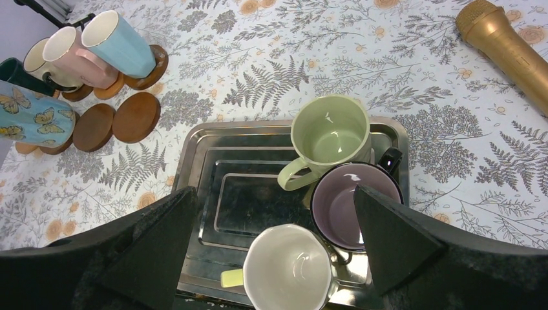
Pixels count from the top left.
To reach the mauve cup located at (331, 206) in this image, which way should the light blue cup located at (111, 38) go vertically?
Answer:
down
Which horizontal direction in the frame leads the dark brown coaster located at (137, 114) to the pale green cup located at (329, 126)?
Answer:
right
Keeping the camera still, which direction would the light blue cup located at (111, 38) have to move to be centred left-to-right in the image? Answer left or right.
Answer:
right
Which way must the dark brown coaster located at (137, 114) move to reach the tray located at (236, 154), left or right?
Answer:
right
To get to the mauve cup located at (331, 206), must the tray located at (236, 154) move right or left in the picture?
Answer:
right
